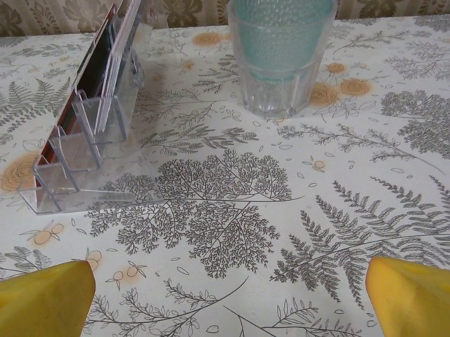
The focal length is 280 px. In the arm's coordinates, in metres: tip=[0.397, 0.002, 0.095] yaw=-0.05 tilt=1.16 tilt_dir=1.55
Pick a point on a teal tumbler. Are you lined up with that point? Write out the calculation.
Teal tumbler: at (281, 49)
Going straight down, the gripper lands at: (240, 326)
Error right in the picture ≈ 0.041 m
Error up in the picture ≈ 0.163 m
Picture right, in the arm's axes = (cos(yaw), sin(yaw)) = (cos(-0.05), sin(-0.05)) = (0.999, -0.050)
Picture up, in the arm's axes = (-sin(yaw), cos(yaw)) = (0.050, 0.999)
Move = error right · picture right + error up · picture up = 0.041 · (0.999, -0.050) + 0.163 · (0.050, 0.999) = (0.049, 0.161) m
Goal = tip + move = (0.397, 0.002) + (0.049, 0.161) = (0.446, 0.163) m
Length of the move = √(0.049² + 0.161²) = 0.168 m
Lined up (within 0.02 m)? 0.168 ≥ 0.02, so no
